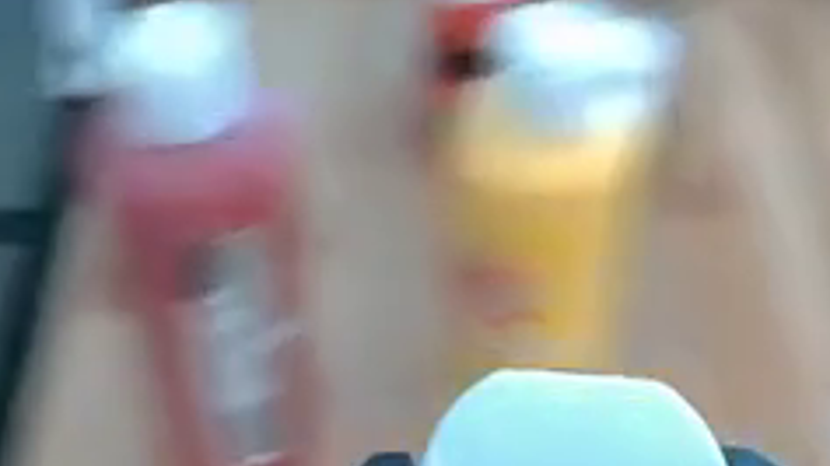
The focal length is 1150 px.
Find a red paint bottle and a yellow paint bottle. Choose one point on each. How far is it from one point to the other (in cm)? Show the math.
Red paint bottle: at (197, 145), depth ≈ 26.8 cm
Yellow paint bottle: at (558, 120), depth ≈ 27.4 cm
Offset across the image ≈ 8.5 cm
Depth offset = 27.4 - 26.8 = 0.6 cm
Distance = sqrt(offset across the image^2 + depth offset^2) = sqrt(8.5^2 + 0.6^2) = 8.5 cm
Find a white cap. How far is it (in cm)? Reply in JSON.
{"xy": [572, 460], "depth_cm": 9.2}
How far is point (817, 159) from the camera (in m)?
0.486
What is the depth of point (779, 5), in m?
0.560
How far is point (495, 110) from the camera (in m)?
0.282
